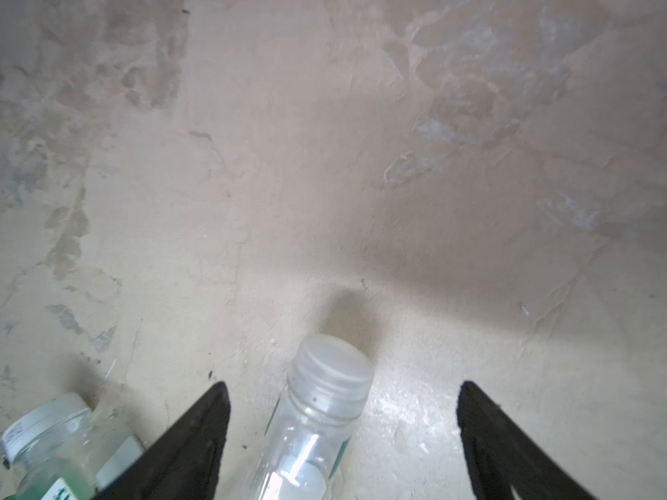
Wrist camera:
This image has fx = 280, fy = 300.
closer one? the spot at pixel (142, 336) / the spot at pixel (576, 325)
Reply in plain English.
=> The spot at pixel (576, 325) is nearer.
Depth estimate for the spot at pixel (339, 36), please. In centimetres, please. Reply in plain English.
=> About 15.2 cm from the camera.
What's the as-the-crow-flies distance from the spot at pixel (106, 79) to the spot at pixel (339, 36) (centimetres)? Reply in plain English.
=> That's roughly 17.1 cm.
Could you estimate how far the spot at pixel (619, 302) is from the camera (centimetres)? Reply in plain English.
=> About 12.1 cm from the camera.
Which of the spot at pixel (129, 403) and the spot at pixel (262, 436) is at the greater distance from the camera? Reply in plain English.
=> the spot at pixel (129, 403)
